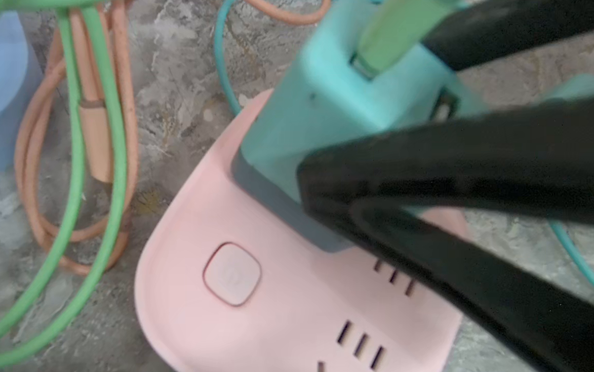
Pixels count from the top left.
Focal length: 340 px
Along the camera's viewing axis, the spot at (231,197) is 9.9 cm out.
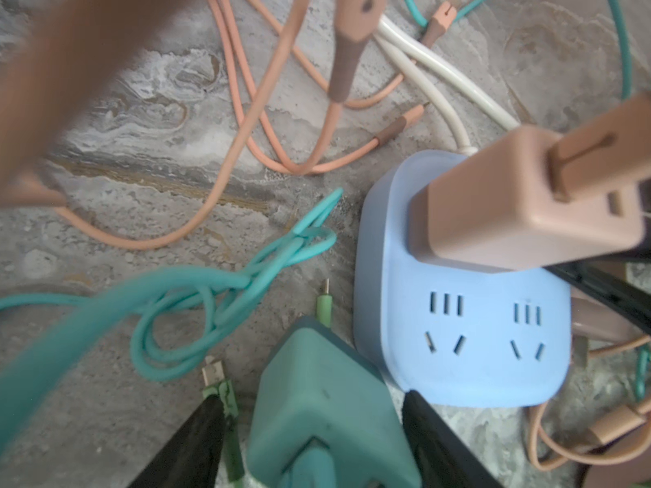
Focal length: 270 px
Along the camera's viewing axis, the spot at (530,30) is 19.4 cm out.
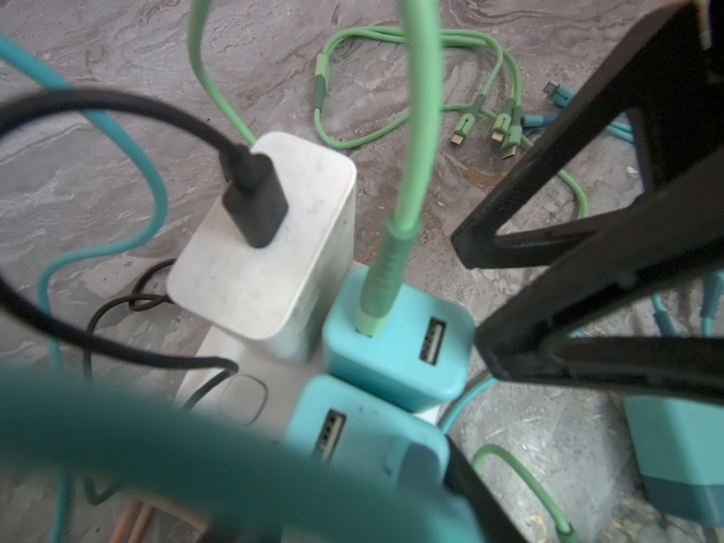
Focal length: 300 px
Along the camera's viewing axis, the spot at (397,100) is 21.8 cm out.
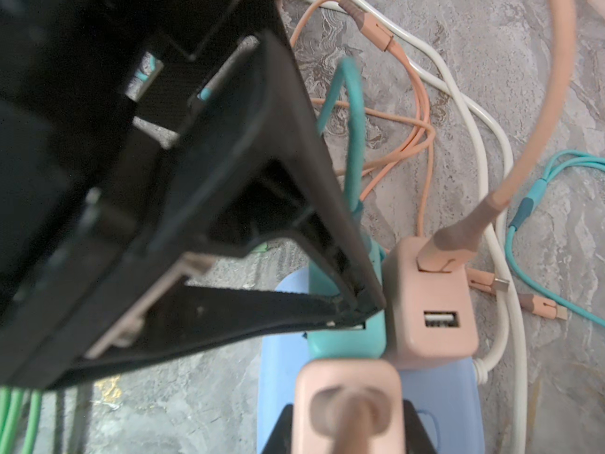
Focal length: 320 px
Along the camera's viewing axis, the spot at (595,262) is 18.7 cm out.
